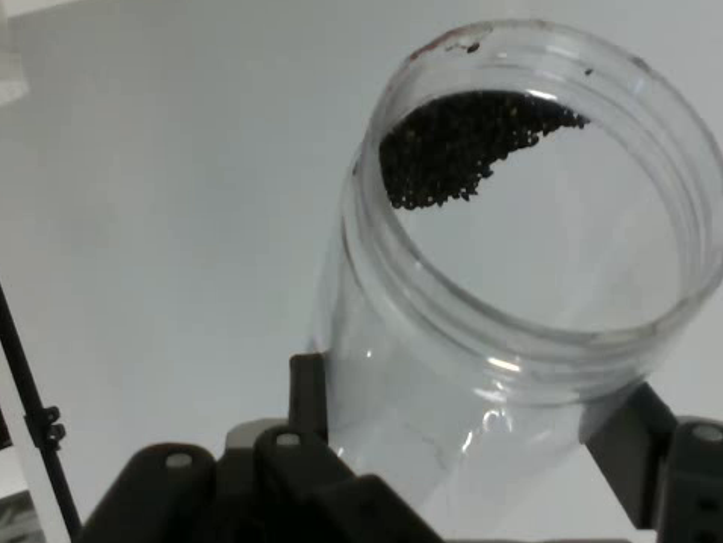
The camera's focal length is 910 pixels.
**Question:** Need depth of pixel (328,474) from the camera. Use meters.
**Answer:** 0.131 m or so.

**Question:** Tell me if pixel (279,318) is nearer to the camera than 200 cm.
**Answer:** Yes

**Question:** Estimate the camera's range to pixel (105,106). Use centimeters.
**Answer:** It's 101.9 cm away.

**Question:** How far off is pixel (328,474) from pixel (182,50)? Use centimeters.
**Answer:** They're about 94.5 cm apart.

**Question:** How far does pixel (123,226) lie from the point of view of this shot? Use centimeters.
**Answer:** I'd estimate 104.2 cm.

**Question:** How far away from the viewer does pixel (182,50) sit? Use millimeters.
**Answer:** Estimated at 1014 mm.

